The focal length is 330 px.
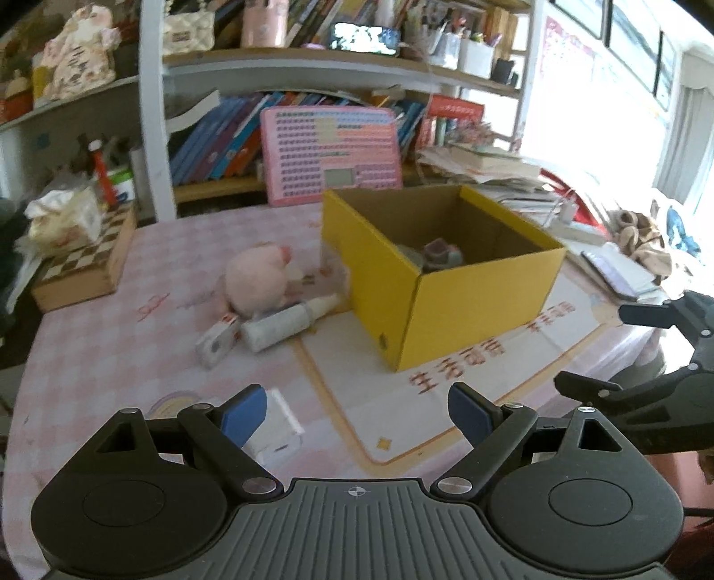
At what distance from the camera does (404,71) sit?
0.66 meters

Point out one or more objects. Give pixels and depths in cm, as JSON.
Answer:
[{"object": "pink keyboard toy", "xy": [330, 152], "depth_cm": 66.7}, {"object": "white bottle", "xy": [290, 326], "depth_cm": 34.7}, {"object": "yellow cardboard box", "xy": [473, 308], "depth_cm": 32.6}, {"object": "small white box", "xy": [281, 428], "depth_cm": 24.5}, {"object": "pink plush pig", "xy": [259, 279], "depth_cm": 34.3}, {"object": "chessboard box", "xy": [85, 268], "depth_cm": 35.3}]

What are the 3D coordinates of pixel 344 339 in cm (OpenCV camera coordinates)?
(-1.6, 3.5, 36.8)

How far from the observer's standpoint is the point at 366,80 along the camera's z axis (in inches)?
30.75

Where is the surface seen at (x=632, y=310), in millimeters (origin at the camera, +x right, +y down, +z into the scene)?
(228, 2, 209)

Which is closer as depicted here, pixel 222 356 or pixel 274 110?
pixel 222 356

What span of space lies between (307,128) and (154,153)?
32.2 centimetres

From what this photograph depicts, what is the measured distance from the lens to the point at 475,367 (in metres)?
0.35

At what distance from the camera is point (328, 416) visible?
0.947ft

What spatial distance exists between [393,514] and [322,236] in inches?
16.41

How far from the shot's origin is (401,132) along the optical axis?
30.83 inches

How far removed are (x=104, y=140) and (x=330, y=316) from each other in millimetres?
691

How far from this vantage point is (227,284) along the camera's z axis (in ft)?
1.17

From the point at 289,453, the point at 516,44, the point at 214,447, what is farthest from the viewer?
the point at 516,44

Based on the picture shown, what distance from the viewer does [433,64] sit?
0.61 m

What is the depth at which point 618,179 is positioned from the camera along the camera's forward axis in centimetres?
160.6

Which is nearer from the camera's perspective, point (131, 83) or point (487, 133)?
point (131, 83)

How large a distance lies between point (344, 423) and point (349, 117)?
2.139 feet
